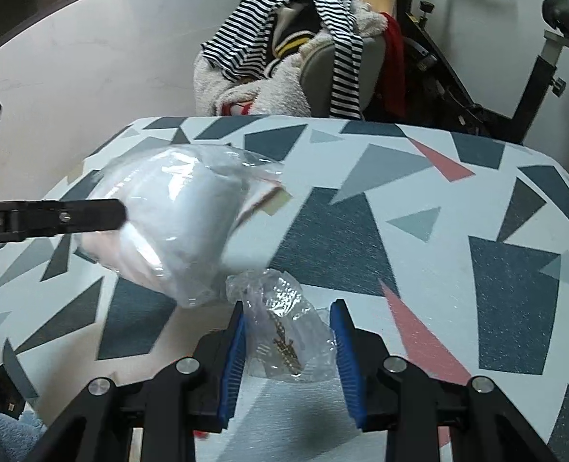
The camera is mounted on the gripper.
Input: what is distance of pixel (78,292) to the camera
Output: Approximately 27.0 centimeters
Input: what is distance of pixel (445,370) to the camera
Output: Approximately 16.9 centimeters
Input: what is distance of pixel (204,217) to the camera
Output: Approximately 14.5 centimeters
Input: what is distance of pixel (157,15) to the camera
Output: Approximately 81.3 centimeters
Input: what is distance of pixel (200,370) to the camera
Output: Approximately 7.5 centimeters
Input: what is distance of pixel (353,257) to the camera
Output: Approximately 26.0 centimeters
